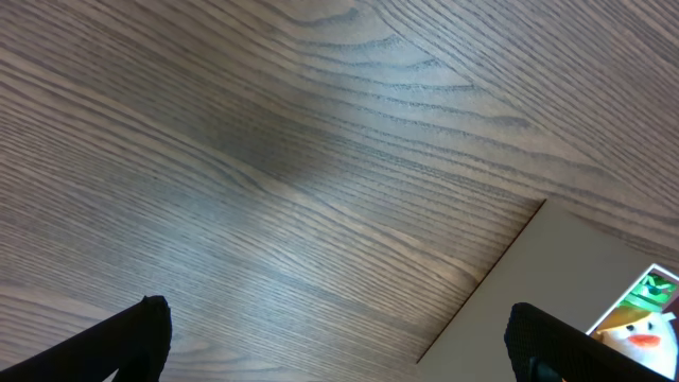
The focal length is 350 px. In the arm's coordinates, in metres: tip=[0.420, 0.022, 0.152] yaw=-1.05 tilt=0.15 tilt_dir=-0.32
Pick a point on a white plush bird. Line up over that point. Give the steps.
White plush bird: pixel (638, 332)
Going straight down, the gripper lands at: (314, 162)
Gap right in the picture ≈ 0.257 m
Gap up in the picture ≈ -0.136 m
Picture right, in the arm's axes = (cos(yaw), sin(yaw)) = (cos(-1.05), sin(-1.05)) = (0.498, -0.867)
Picture up, in the arm's axes = (-sin(yaw), cos(yaw)) = (0.867, 0.498)
Move = gap right × picture right + gap up × picture up = 0.257 × (0.498, -0.867) + (-0.136) × (0.867, 0.498) = (0.010, -0.291) m
Target = tip + move = (0.420, 0.022) + (0.010, -0.291) = (0.430, -0.269) m
Length of the move = √(0.010² + (-0.291)²) = 0.291 m
Lined up before the move (within 0.02 m)? 0.291 ≥ 0.02, so no
